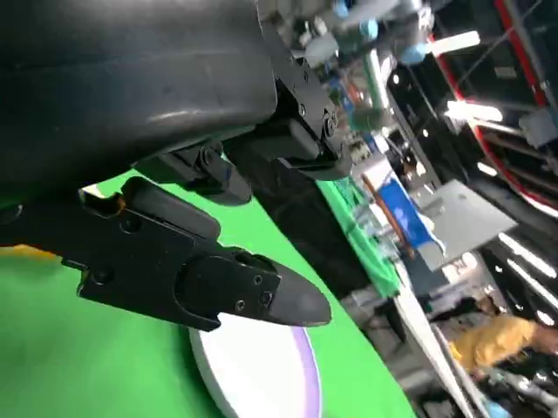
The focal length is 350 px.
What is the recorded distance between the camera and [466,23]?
4619 mm

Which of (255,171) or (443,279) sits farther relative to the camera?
(443,279)

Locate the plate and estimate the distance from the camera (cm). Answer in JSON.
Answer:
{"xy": [261, 374], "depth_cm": 33.1}

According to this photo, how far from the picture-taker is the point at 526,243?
521.5 centimetres

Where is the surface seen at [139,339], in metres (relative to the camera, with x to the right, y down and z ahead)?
(-0.100, 0.090, 0.236)

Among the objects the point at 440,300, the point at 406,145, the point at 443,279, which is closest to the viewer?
the point at 443,279

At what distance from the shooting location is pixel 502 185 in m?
5.88

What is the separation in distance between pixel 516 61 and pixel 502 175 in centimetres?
205.0

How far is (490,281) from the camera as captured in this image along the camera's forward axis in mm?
5478

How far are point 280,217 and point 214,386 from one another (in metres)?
0.78

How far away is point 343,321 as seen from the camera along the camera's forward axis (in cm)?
67.9

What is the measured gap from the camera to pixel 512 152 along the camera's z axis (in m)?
5.48

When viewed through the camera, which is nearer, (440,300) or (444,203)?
(444,203)

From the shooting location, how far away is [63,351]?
0.616 feet

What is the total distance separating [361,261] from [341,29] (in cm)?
101.4

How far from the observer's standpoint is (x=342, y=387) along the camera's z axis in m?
0.49

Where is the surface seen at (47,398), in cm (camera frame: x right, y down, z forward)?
(-11.7, 9.4, 16.8)

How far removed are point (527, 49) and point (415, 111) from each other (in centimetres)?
232.2
